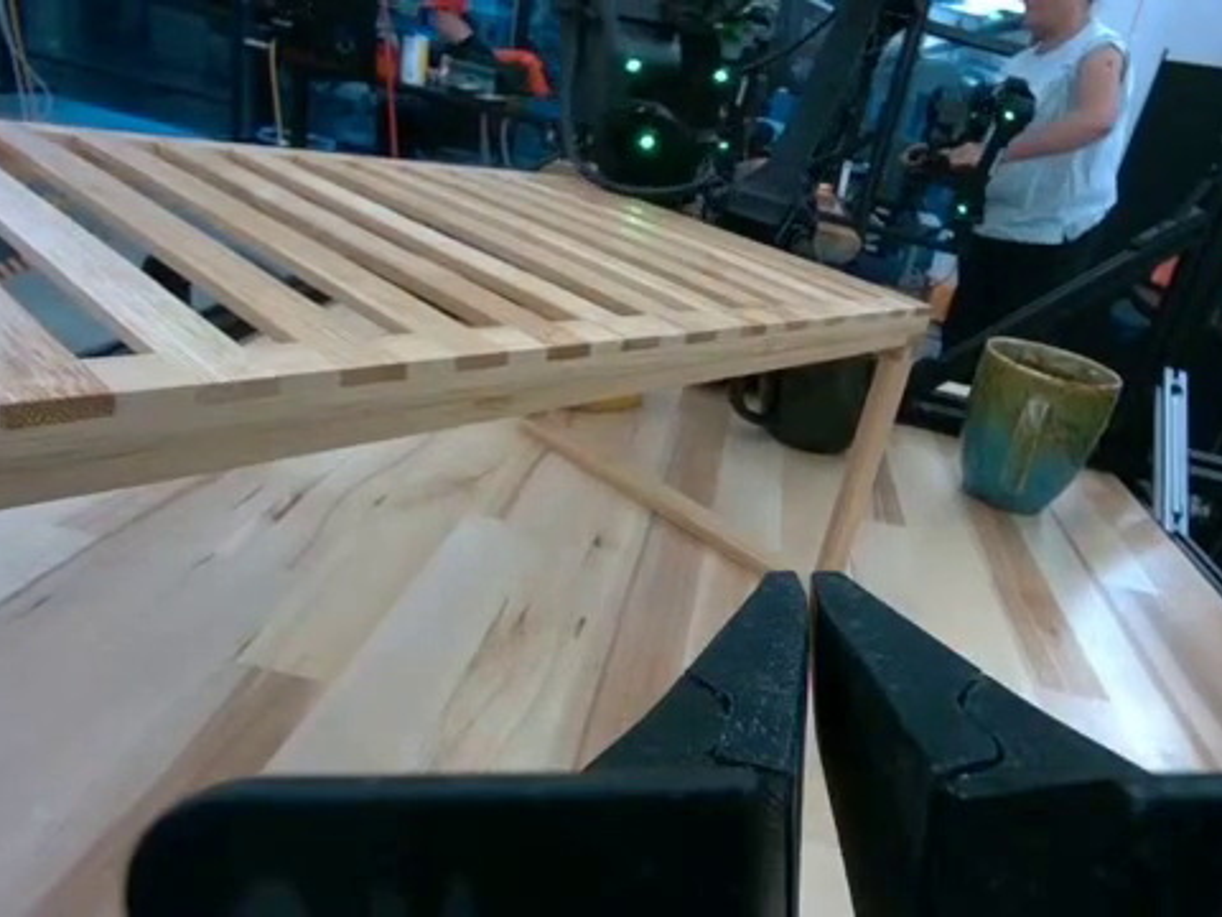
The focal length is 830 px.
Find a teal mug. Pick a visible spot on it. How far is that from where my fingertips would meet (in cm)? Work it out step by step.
Where the fingertips would meet: pixel (806, 611), depth ~ 11.0 cm
Teal mug: pixel (1042, 403), depth ~ 60.8 cm
Ahead = object depth - fingertip depth = 60.8 - 11.0 = 49.8 cm
Right of the fingertips ~ 22.1 cm
Down from the fingertips ~ -6.6 cm
Straight-line distance = sqrt(ahead**2 + right**2 + down**2) = sqrt(49.8**2 + 22.1**2 + (-6.6)**2) = 54.9 cm
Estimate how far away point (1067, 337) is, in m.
0.825
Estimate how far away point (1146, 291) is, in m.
0.824
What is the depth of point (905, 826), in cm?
6.6
